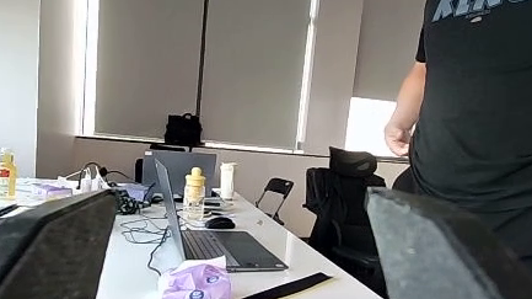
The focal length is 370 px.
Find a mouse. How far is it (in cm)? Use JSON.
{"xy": [218, 222], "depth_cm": 121.8}
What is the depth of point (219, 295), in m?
0.63
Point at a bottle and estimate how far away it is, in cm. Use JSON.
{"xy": [7, 170], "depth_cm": 135.7}
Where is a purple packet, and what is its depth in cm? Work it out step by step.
Pixel: (195, 287)
Endpoints: (160, 291), (230, 284)
Apparent span = √((230 - 160)² + (291 - 284)²) = 70 px
Physical span ≈ 11.7 cm
Distance = focal length · physical span / apparent span = 370 · 11.7 / 70 = 61.8 cm
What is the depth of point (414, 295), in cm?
7.8
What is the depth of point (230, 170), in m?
1.70
